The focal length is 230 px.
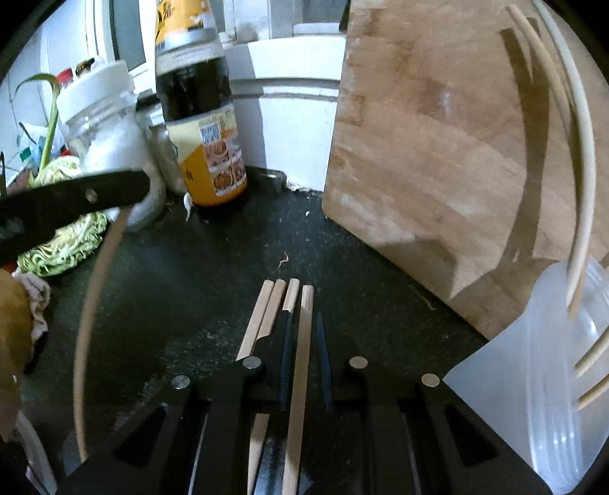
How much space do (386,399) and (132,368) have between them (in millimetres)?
162

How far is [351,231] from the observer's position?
7.33 inches

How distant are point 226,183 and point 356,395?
182 millimetres

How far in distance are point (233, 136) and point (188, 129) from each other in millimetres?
40

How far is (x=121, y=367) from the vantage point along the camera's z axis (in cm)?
11.7

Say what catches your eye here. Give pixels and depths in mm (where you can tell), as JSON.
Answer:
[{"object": "wooden cutting board", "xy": [437, 152], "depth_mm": 104}, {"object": "translucent plastic cup", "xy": [551, 380]}, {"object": "counter", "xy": [190, 285], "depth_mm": 163}]

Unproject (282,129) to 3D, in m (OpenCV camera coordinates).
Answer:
(-0.020, -0.117, 0.191)

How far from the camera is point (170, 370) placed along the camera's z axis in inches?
4.75

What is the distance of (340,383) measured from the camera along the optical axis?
0.224 feet

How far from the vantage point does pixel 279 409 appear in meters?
0.06

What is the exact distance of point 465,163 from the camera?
95 mm

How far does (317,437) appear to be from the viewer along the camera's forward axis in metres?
0.10

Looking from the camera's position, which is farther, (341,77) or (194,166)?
(194,166)

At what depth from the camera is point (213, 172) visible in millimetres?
171

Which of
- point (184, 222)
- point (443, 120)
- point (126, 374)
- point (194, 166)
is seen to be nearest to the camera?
point (443, 120)

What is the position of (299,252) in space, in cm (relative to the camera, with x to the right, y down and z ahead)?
(-0.3, -0.3, 18.1)

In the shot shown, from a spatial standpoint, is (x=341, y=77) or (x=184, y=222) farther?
(x=184, y=222)

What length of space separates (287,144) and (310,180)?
42mm
